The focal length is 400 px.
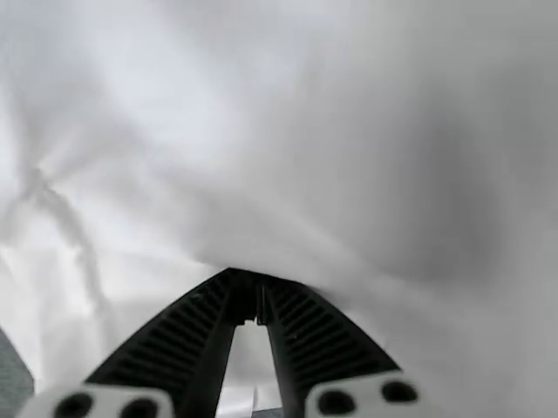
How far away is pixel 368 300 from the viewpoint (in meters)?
0.126

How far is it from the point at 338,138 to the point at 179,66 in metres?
0.046

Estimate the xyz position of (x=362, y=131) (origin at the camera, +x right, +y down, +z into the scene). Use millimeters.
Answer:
(25, -20, 105)

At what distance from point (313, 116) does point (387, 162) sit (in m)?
0.024

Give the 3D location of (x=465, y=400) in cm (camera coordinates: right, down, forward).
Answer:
(7.0, 7.0, 14.2)

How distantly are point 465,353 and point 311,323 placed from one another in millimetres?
66

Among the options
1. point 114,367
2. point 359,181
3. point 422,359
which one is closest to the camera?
point 114,367

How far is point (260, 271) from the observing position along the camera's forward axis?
125 millimetres

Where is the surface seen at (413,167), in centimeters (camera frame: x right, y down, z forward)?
(3.9, -1.0, 10.7)

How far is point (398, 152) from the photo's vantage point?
0.106m

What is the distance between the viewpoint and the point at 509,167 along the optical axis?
10.4 cm

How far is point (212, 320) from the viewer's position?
0.102m

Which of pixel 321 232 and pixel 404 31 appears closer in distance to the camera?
pixel 404 31

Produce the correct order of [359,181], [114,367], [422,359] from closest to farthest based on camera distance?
[114,367], [359,181], [422,359]

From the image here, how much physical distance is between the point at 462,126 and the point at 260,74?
0.172 ft

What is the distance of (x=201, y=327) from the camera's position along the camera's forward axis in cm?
9.8

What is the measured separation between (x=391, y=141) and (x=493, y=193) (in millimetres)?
32

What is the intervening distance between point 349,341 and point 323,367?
0.40 inches

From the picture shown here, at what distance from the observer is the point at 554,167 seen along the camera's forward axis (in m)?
0.103

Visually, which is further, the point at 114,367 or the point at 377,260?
the point at 377,260

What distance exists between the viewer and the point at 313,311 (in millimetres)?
102

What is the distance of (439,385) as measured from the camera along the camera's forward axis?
13.9 centimetres

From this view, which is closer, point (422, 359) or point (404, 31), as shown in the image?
point (404, 31)
